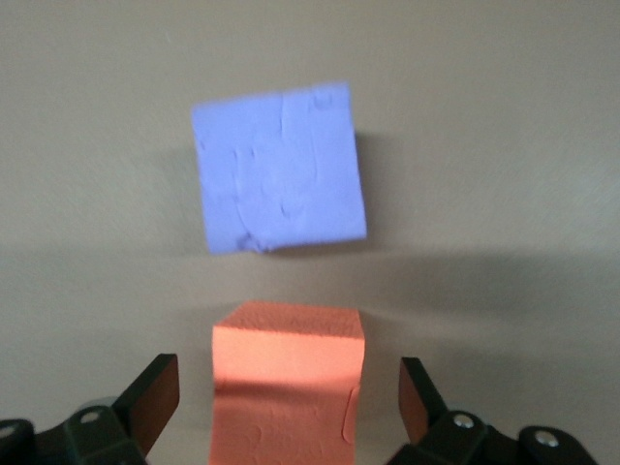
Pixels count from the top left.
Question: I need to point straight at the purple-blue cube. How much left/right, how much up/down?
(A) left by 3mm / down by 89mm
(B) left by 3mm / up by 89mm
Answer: B

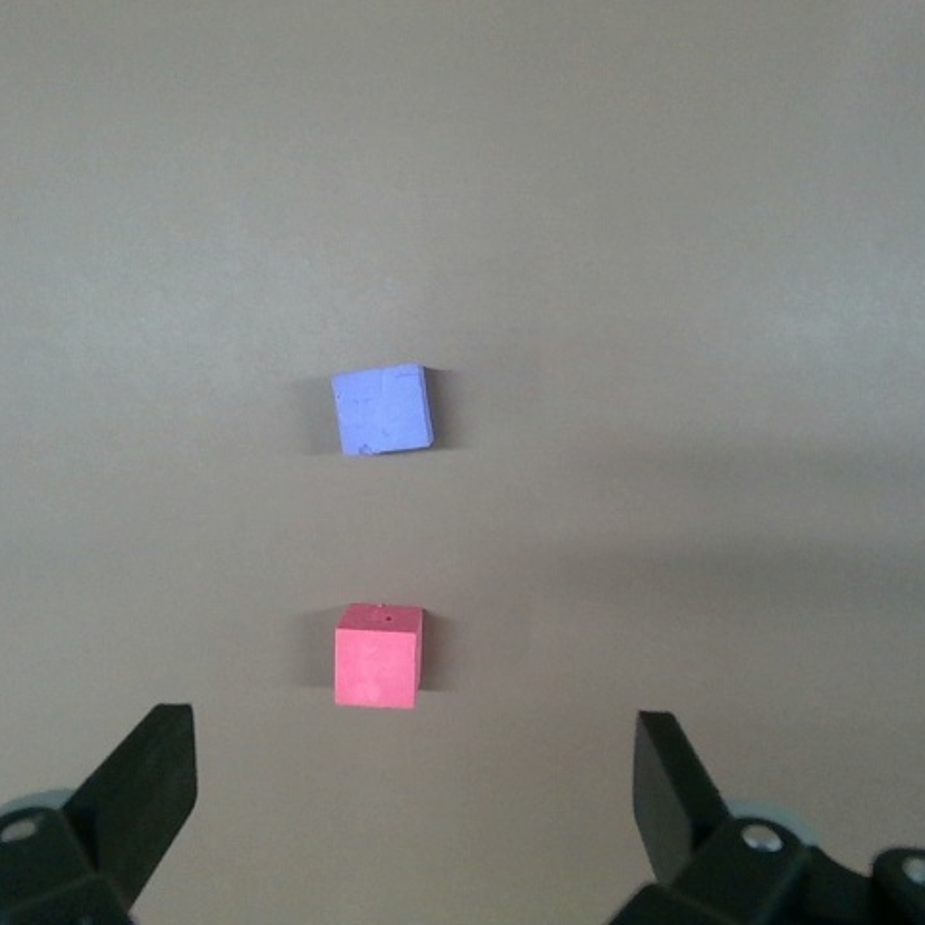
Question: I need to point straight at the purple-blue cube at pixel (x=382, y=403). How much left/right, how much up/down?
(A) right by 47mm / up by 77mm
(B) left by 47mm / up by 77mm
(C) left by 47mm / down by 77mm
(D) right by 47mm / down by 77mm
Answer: B

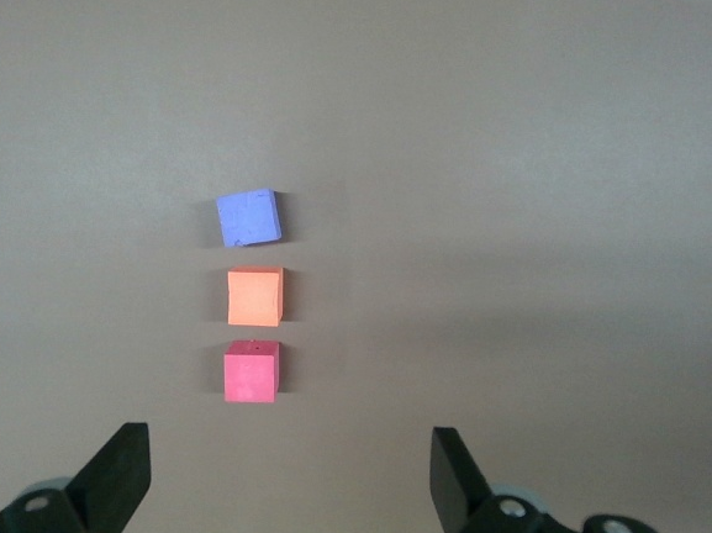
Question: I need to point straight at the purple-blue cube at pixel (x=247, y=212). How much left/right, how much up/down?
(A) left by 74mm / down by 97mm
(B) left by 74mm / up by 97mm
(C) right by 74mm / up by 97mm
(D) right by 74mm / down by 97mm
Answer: B

